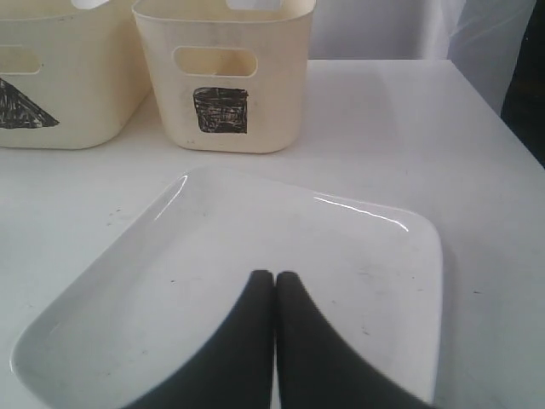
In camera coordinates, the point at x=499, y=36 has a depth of 729 millimetres.
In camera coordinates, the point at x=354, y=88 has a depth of 627 millimetres.
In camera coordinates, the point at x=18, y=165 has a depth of 459 millimetres.
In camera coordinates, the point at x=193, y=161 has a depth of 465 millimetres.
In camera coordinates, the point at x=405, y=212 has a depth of 357 millimetres.
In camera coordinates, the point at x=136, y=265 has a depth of 337 millimetres.
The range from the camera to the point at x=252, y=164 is 459 millimetres.
